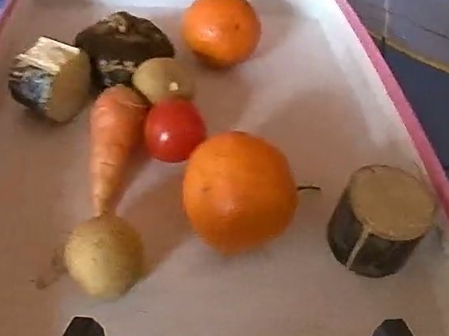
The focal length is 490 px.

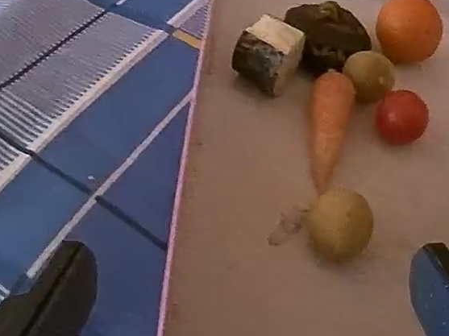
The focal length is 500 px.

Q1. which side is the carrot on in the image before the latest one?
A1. left

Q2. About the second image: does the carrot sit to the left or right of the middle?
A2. right

